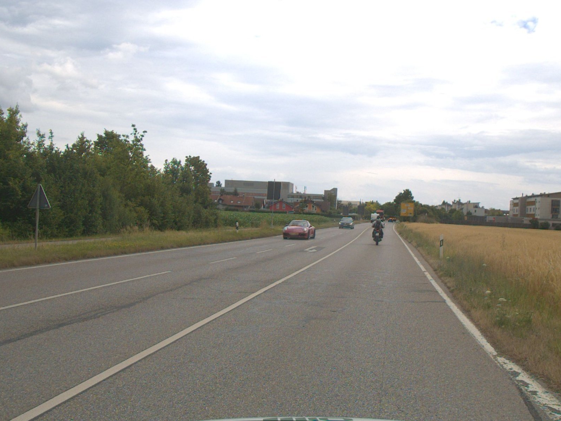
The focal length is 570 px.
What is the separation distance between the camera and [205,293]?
1073 cm

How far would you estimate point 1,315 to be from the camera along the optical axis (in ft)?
26.5

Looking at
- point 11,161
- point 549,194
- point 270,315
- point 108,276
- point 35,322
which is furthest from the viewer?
point 11,161

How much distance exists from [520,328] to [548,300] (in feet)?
7.89

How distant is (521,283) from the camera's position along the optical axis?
43.4 ft

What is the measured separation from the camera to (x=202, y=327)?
24.9 ft

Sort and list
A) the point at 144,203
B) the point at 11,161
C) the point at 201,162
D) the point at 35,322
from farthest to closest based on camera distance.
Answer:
the point at 201,162 → the point at 144,203 → the point at 11,161 → the point at 35,322

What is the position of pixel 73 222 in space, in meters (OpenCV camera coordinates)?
(-11.12, 0.60, 30.29)

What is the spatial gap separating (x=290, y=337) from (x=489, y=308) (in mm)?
3796

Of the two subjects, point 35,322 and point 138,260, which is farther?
point 138,260

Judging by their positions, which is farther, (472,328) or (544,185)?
(472,328)

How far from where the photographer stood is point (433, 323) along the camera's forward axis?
8429 mm

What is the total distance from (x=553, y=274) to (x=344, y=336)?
6906 millimetres

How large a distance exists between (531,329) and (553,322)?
0.80m

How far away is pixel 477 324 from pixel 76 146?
33020mm

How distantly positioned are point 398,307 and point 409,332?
7.31 feet

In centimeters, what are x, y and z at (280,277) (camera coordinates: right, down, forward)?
(0, 156, 1387)

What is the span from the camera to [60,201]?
29.5 m

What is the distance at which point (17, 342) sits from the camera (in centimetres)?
645

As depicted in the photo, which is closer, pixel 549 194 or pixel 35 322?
pixel 549 194

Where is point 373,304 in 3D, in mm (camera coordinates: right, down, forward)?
(1655, 1593, 10122)

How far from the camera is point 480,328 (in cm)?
809

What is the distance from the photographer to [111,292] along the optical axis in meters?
10.6
